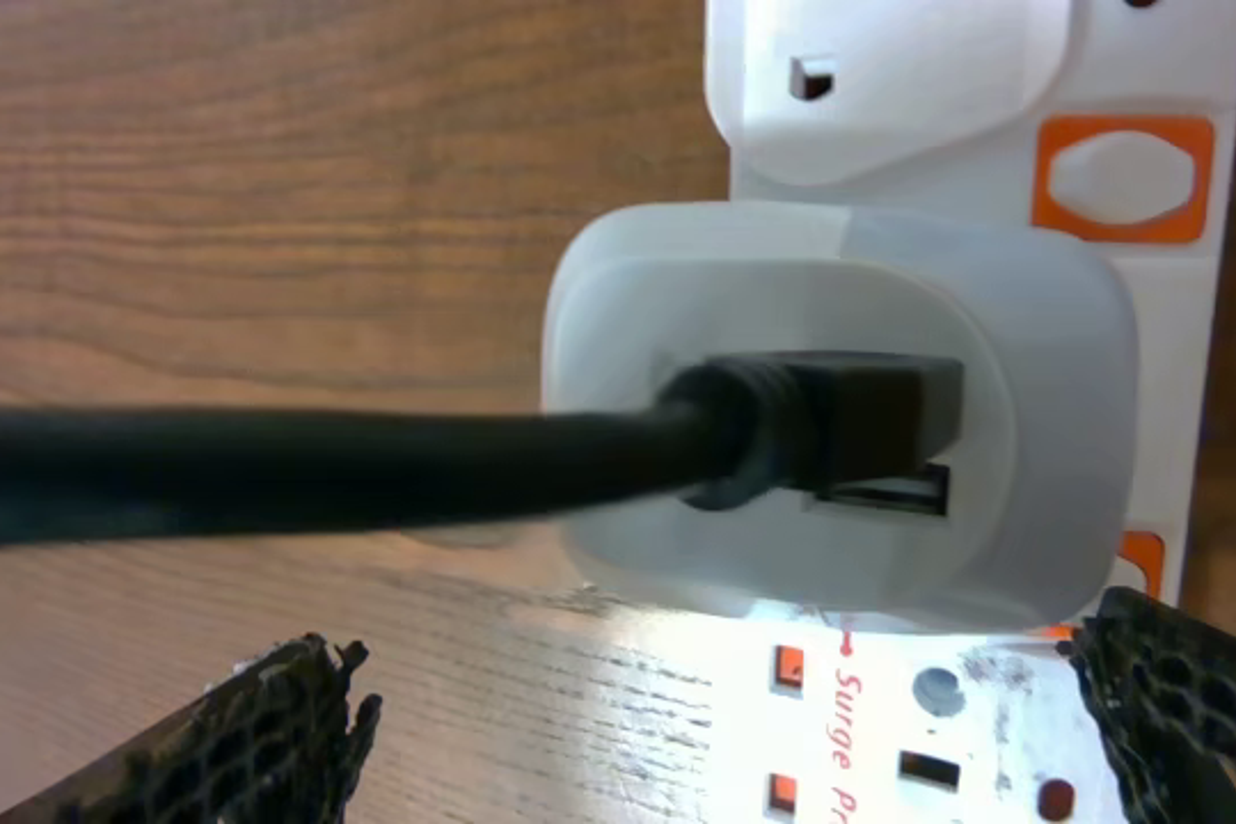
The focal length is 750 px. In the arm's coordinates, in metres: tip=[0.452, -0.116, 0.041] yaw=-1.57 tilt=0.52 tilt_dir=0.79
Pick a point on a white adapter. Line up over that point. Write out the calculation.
White adapter: pixel (696, 282)
Where the gripper would land: (753, 611)
Gap right in the picture ≈ 0.005 m (measured in the arm's xy plane; from this camera angle, the point appears left of the landing spot)
Gap up in the picture ≈ 0.049 m
Picture right, in the arm's axes = (cos(yaw), sin(yaw)) = (cos(-1.57), sin(-1.57)) = (0.001, -1.000)
Picture up, in the arm's axes = (-sin(yaw), cos(yaw)) = (1.000, 0.001)
Move = gap right × picture right + gap up × picture up = 0.005 × (0.001, -1.000) + 0.049 × (1.000, 0.001) = (0.049, -0.005) m
Goal = tip + move = (0.452, -0.116) + (0.049, -0.005) = (0.501, -0.121) m
Length of the move = √(0.049² + (-0.005)²) = 0.049 m
Lined up already (within 0.02 m)? 0.049 ≥ 0.02, so no
